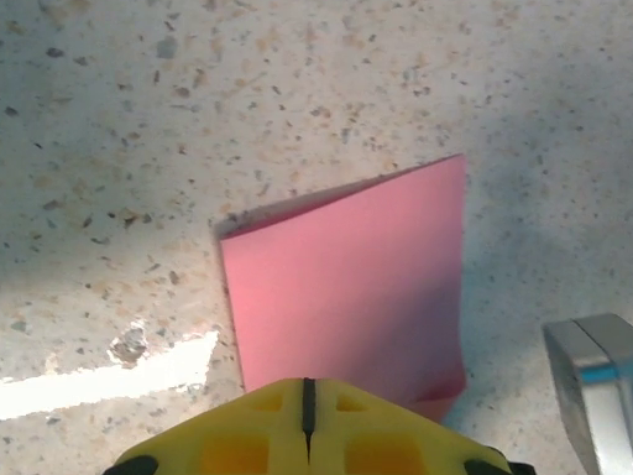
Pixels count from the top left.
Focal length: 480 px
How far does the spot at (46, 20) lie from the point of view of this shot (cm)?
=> approx. 8.9cm
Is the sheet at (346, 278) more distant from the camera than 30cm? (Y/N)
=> N
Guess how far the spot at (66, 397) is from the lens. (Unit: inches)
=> approx. 4.5in
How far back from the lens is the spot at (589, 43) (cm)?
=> approx. 19.1cm
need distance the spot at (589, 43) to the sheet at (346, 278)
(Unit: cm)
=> approx. 13.9cm
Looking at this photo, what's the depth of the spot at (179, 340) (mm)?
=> approx. 127mm
